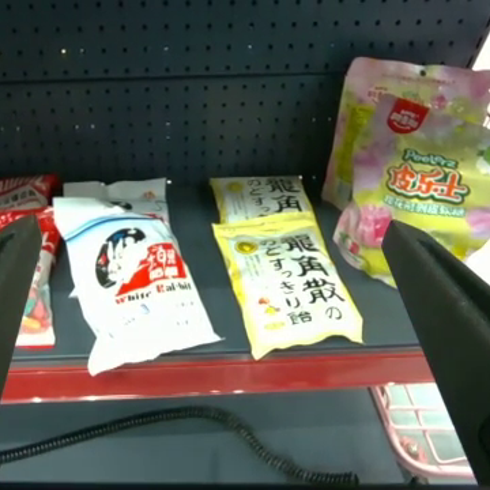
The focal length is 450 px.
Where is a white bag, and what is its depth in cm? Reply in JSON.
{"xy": [135, 278], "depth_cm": 46.9}
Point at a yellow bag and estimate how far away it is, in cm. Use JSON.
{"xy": [283, 278], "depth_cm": 50.1}
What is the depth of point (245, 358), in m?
0.455
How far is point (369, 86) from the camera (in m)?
0.515
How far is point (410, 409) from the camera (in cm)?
80.7
